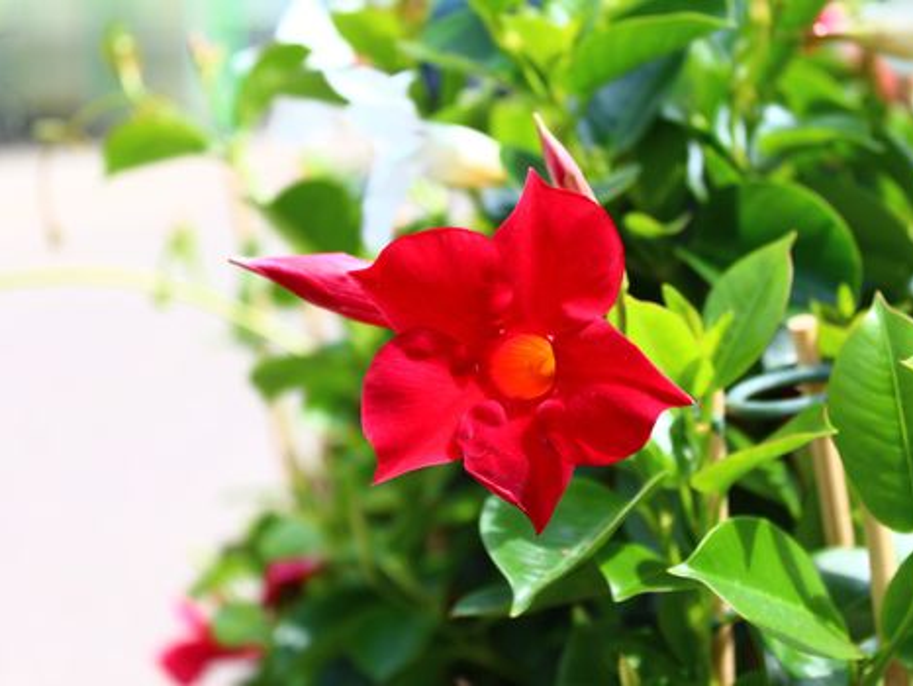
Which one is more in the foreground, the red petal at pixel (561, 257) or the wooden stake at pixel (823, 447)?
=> The red petal
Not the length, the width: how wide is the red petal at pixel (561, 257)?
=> 0.031 m
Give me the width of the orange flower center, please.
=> 0.014 m
